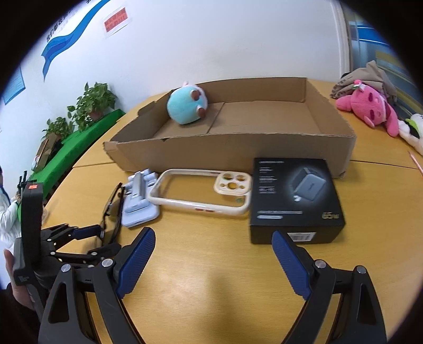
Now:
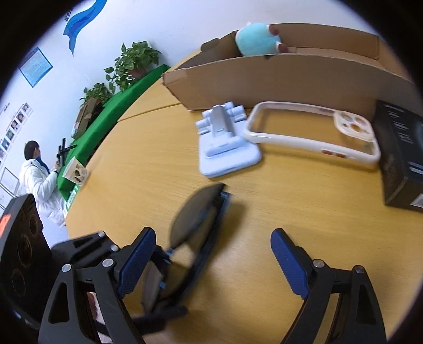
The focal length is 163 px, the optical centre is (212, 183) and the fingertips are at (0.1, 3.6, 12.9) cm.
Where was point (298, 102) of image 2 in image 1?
[194, 168]
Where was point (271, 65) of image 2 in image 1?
[170, 144]
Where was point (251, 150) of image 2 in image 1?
[152, 209]
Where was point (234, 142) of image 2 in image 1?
[142, 204]
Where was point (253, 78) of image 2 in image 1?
[159, 153]
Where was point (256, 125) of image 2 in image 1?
[163, 188]
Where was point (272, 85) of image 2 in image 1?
[173, 157]
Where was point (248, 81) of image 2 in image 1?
[157, 155]
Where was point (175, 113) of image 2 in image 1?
[115, 171]
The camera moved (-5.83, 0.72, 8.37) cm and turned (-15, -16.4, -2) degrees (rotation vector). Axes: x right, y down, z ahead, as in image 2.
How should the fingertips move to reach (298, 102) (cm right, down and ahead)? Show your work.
Same point in image 1: (194, 168)
Lens distortion: too large to triangulate
Depth ≈ 16.0 cm
Right of the camera ≈ 10.4 cm
Down from the camera ≈ -9.8 cm
From the fingertips = (right, down, depth) − fingertips = (10.4, -9.8, 16.0) − (0.1, 3.6, 12.9) = (10.3, -13.4, 3.1) cm
Between the fingers? no
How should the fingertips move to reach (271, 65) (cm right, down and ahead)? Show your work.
Same point in image 1: (170, 144)
Lens distortion: too large to triangulate
Depth ≈ 12.9 cm
Right of the camera ≈ 6.2 cm
Down from the camera ≈ -12.4 cm
From the fingertips = (right, down, depth) − fingertips = (6.2, -12.4, 12.9) − (0.1, 3.6, 12.9) = (6.1, -16.0, 0.0) cm
Between the fingers? no
